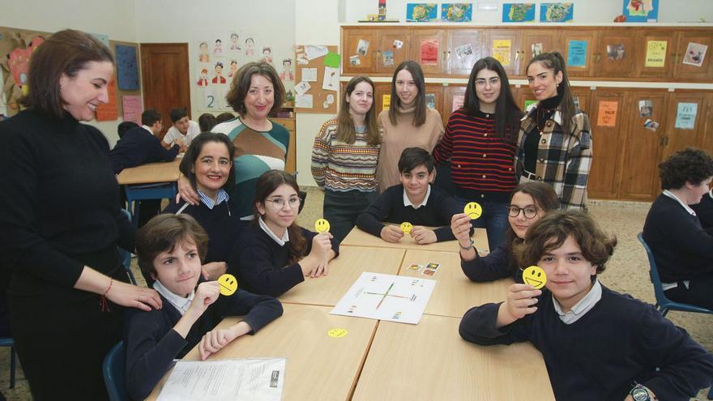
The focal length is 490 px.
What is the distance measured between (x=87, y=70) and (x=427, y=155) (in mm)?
1925

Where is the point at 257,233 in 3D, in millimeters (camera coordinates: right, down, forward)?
(-451, 151, 2240)

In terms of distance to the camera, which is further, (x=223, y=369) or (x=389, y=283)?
(x=389, y=283)

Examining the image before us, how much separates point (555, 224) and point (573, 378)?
500 millimetres

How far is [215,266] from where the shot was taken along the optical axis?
7.34 ft

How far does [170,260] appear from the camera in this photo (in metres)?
1.73

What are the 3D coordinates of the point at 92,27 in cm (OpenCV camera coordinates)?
(-412, -271, 770)

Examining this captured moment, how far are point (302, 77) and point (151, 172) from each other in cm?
311

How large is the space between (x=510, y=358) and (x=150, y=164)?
4940 millimetres

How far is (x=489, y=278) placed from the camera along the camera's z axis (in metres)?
2.23

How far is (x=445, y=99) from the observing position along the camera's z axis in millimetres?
6996

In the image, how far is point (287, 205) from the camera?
2.27 meters

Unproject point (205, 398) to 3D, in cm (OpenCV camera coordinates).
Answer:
(-41, 54, 134)

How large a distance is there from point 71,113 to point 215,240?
37.3 inches

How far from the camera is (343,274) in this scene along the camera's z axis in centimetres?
233

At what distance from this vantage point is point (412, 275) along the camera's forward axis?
233cm

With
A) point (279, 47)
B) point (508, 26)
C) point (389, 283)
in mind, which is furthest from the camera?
point (279, 47)

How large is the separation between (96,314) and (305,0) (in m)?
6.46

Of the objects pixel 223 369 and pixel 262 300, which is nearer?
pixel 223 369

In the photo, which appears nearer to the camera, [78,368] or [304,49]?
[78,368]

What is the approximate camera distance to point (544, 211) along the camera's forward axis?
2191mm

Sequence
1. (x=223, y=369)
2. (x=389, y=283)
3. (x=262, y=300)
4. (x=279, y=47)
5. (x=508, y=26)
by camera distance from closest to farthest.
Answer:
1. (x=223, y=369)
2. (x=262, y=300)
3. (x=389, y=283)
4. (x=508, y=26)
5. (x=279, y=47)

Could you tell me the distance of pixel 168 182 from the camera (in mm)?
4867
